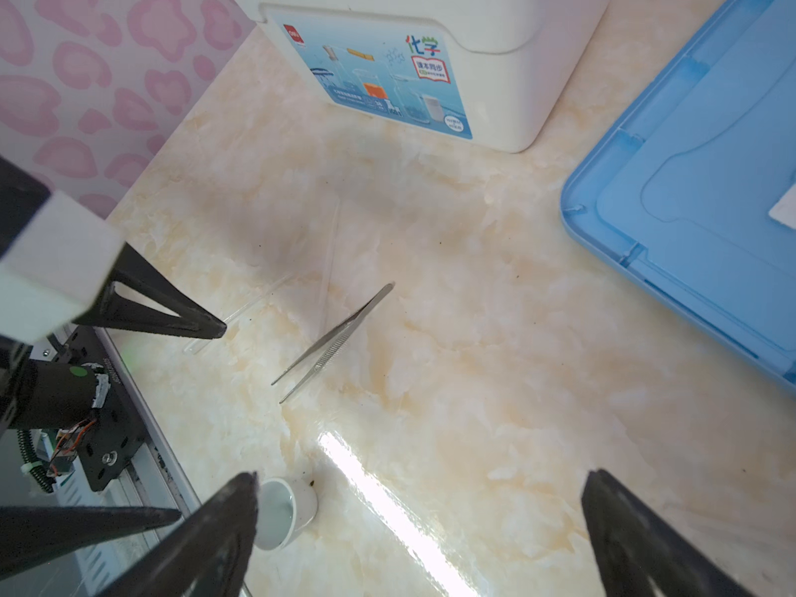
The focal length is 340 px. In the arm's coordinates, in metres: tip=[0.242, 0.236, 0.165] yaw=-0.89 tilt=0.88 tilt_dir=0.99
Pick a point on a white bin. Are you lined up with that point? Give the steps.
White bin: pixel (463, 69)
Spot straight below the gripper: (492, 455)
Error right in the picture ≈ 0.010 m (measured parallel to the ground, though from here the point appears left of the landing spot)
Error up in the picture ≈ 0.234 m
Picture right, in the arm's axes = (cos(yaw), sin(yaw)) = (cos(-0.89), sin(-0.89)) = (0.629, -0.777)
Picture up, in the arm's axes = (-sin(yaw), cos(yaw)) = (0.777, 0.629)
Move = error right × picture right + error up × picture up = 0.010 × (0.629, -0.777) + 0.234 × (0.777, 0.629) = (0.188, 0.139) m
New position = tip + move = (0.242, 0.236) + (0.188, 0.139) = (0.430, 0.375) m
Length of the move = √(0.188² + 0.139²) = 0.234 m
Lined up (within 0.02 m)? 0.234 ≥ 0.02, so no
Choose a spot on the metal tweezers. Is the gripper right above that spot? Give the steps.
Metal tweezers: pixel (340, 332)
Spot straight below the gripper: (492, 455)
Error right in the picture ≈ -0.129 m
Error up in the picture ≈ 0.094 m
Picture right, in the arm's axes = (cos(yaw), sin(yaw)) = (cos(-0.89), sin(-0.89)) = (0.629, -0.777)
Picture up, in the arm's axes = (-sin(yaw), cos(yaw)) = (0.777, 0.629)
Move = error right × picture right + error up × picture up = -0.129 × (0.629, -0.777) + 0.094 × (0.777, 0.629) = (-0.008, 0.159) m
New position = tip + move = (0.242, 0.236) + (-0.008, 0.159) = (0.234, 0.395) m
Length of the move = √((-0.008)² + 0.159²) = 0.159 m
Lined up (within 0.02 m)? 0.159 ≥ 0.02, so no
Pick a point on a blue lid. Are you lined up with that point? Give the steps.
Blue lid: pixel (732, 193)
Spot straight below the gripper: (492, 455)
Error right in the picture ≈ 0.174 m
Error up in the picture ≈ 0.156 m
Picture right, in the arm's axes = (cos(yaw), sin(yaw)) = (cos(-0.89), sin(-0.89)) = (0.629, -0.777)
Picture up, in the arm's axes = (-sin(yaw), cos(yaw)) = (0.777, 0.629)
Move = error right × picture right + error up × picture up = 0.174 × (0.629, -0.777) + 0.156 × (0.777, 0.629) = (0.231, -0.037) m
New position = tip + move = (0.242, 0.236) + (0.231, -0.037) = (0.473, 0.199) m
Length of the move = √(0.231² + (-0.037)²) = 0.234 m
Lined up (within 0.02 m)? 0.234 ≥ 0.02, so no
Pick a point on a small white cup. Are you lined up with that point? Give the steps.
Small white cup: pixel (287, 496)
Spot straight below the gripper: (492, 455)
Error right in the picture ≈ -0.152 m
Error up in the picture ≈ -0.027 m
Picture right, in the arm's axes = (cos(yaw), sin(yaw)) = (cos(-0.89), sin(-0.89)) = (0.629, -0.777)
Picture up, in the arm's axes = (-sin(yaw), cos(yaw)) = (0.777, 0.629)
Move = error right × picture right + error up × picture up = -0.152 × (0.629, -0.777) + (-0.027) × (0.777, 0.629) = (-0.117, 0.101) m
New position = tip + move = (0.242, 0.236) + (-0.117, 0.101) = (0.125, 0.337) m
Length of the move = √((-0.117)² + 0.101²) = 0.155 m
Lined up (within 0.02 m)? 0.155 ≥ 0.02, so no
